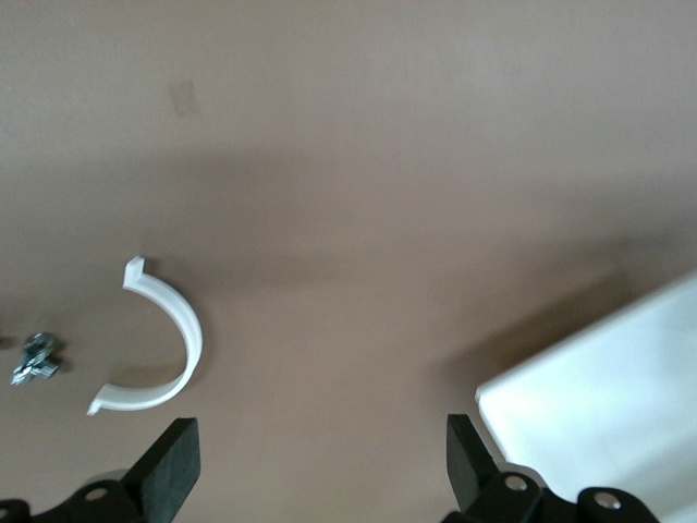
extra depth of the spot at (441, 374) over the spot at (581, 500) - 15.8 inches
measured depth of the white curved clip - 18.0 inches
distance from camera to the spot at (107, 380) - 19.1 inches
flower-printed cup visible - No
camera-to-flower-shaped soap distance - Not visible
